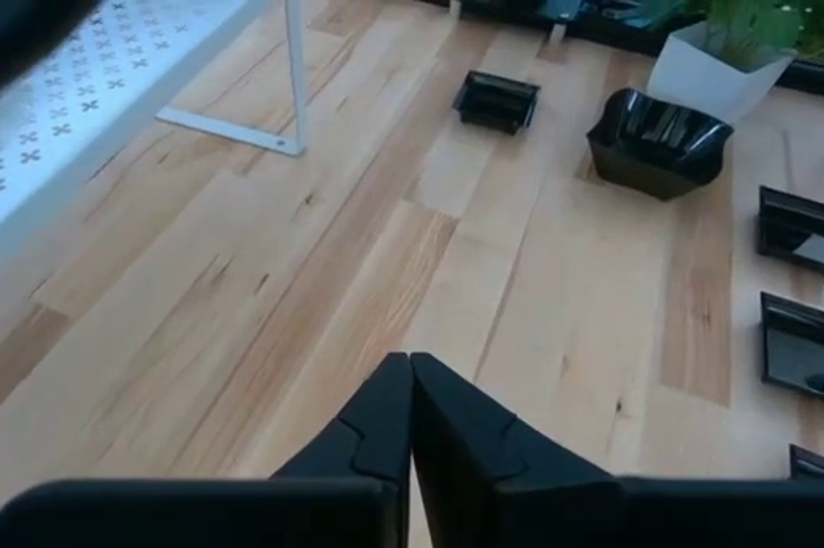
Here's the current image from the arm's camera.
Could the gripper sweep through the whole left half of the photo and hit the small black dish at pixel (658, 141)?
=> no
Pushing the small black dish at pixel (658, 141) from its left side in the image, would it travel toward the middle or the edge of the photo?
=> the edge
